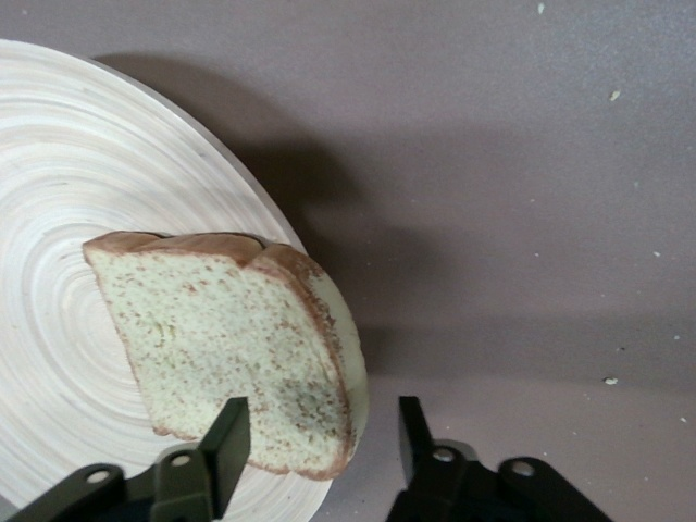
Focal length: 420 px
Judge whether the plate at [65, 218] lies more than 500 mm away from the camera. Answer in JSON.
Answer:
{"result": false}
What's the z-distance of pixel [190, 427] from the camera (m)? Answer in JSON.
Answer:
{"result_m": 0.213}
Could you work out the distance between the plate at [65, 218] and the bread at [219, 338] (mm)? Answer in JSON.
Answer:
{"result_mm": 115}
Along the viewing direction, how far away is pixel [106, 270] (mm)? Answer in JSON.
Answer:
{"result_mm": 200}
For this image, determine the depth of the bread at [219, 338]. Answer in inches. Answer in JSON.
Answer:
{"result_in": 7.1}
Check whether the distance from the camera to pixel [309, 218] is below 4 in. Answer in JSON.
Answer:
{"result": false}
